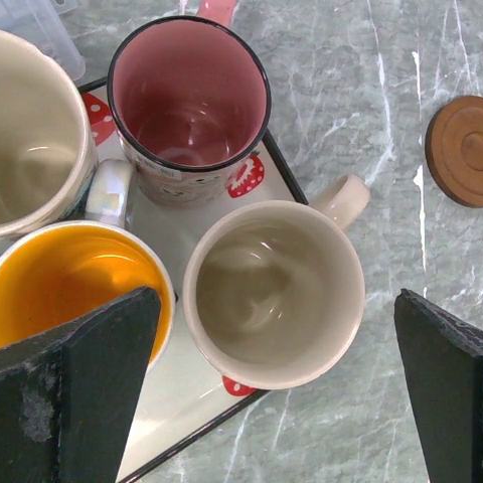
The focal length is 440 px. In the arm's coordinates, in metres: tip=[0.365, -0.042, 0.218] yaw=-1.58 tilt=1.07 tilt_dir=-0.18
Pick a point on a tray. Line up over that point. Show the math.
Tray: at (190, 397)
Spot straight below the gripper: (210, 303)
Offset right in the image ≈ -0.010 m
Offset up in the image ≈ -0.071 m
Image right, in the arm's axes = (cos(yaw), sin(yaw)) = (cos(-1.58), sin(-1.58)) = (-0.009, -1.000)
Image up, in the arm's axes = (-sin(yaw), cos(yaw)) = (1.000, -0.009)
Move = offset right × image right + offset up × image up = -0.010 × (-0.009, -1.000) + (-0.071) × (1.000, -0.009) = (-0.071, 0.011) m
New position = tip + move = (0.365, -0.042) + (-0.071, 0.011) = (0.294, -0.031) m
Length of the move = √((-0.071)² + 0.011²) = 0.072 m
Lined up to begin with (within 0.02 m)? 0.072 ≥ 0.02, so no
